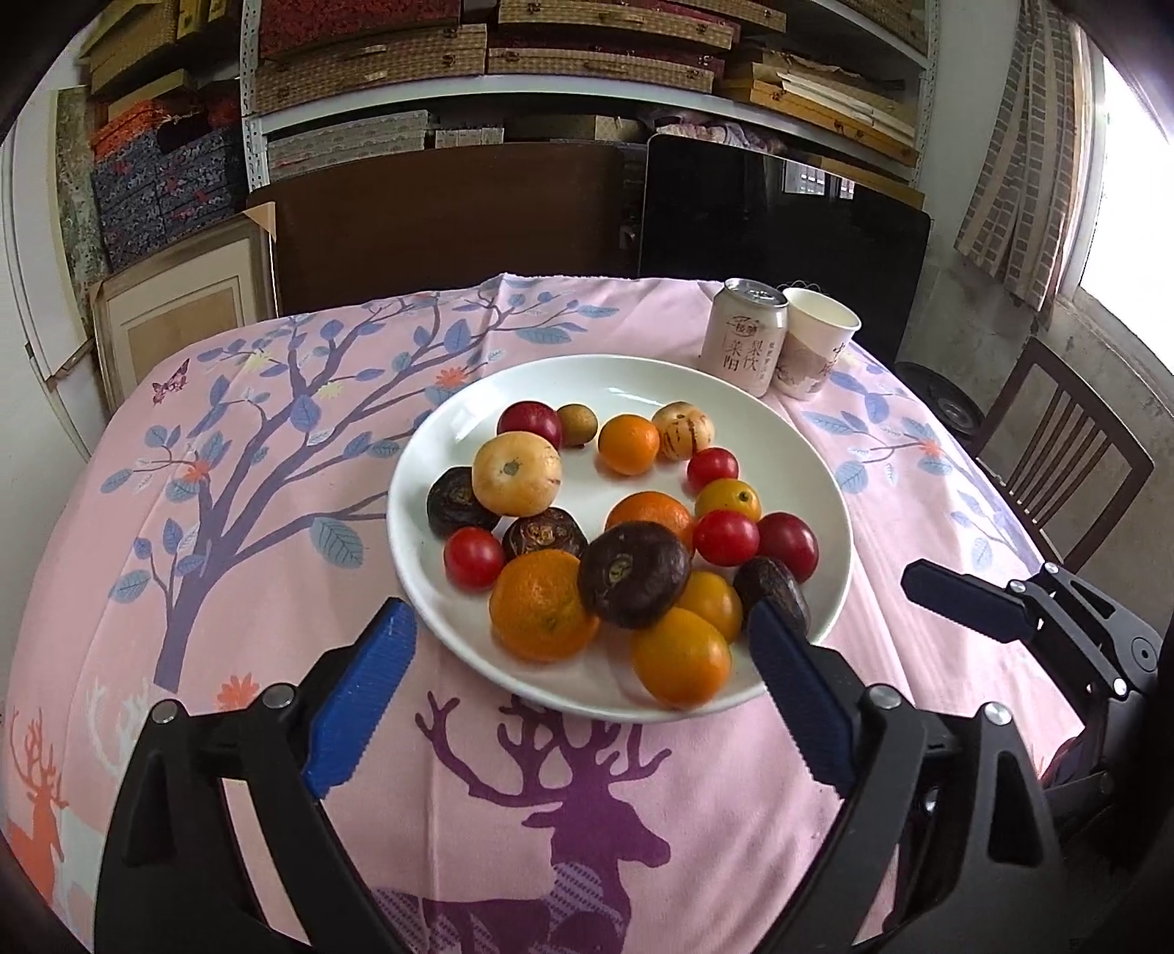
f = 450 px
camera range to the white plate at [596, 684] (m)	0.178
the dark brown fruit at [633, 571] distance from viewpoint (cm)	15.5
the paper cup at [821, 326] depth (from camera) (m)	0.305
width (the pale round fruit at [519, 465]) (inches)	1.6
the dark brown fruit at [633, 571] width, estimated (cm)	3.8
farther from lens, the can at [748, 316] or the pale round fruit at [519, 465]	can
